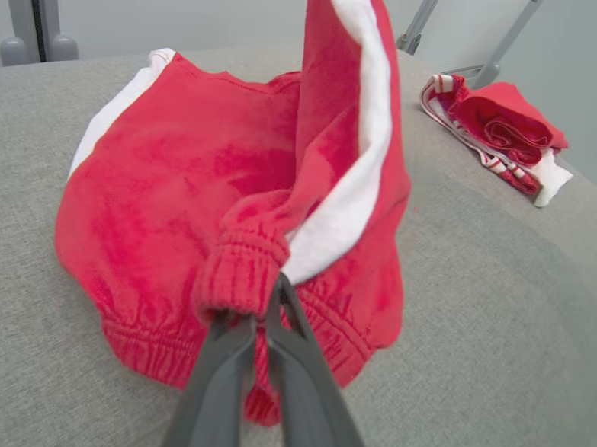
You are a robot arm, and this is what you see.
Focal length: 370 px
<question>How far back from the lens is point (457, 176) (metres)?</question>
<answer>about 0.385 metres</answer>
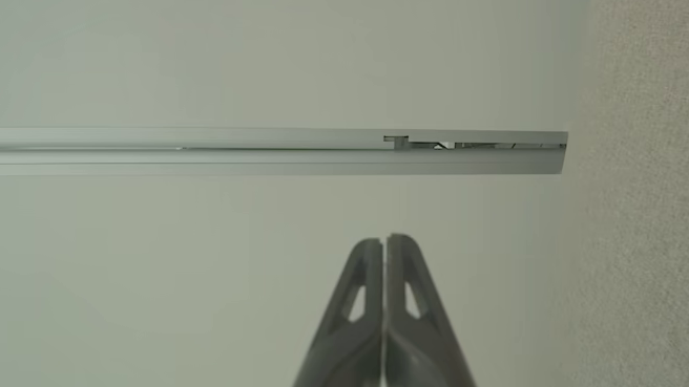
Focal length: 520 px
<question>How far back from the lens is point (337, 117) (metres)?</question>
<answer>about 0.736 metres</answer>
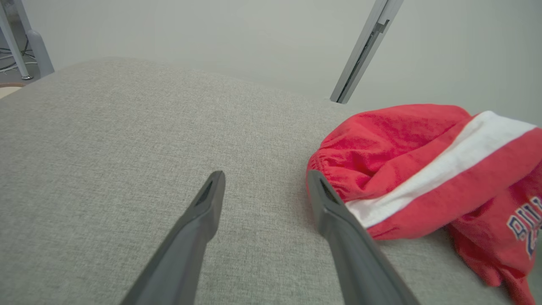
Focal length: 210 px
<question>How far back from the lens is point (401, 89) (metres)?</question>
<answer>about 0.701 metres</answer>
